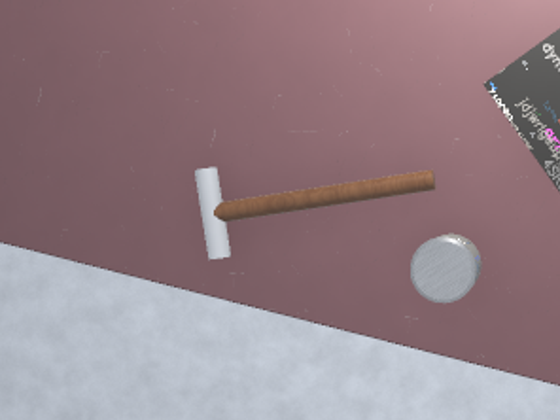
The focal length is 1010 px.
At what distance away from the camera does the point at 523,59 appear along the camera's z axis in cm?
116.6

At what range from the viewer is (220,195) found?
127.4 centimetres

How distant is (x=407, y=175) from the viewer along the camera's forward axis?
121.0cm

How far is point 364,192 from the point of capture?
3.997 feet

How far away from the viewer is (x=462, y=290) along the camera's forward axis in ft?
3.629

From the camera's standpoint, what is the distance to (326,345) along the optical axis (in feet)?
7.237

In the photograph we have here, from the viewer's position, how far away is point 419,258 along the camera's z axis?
1.118 metres
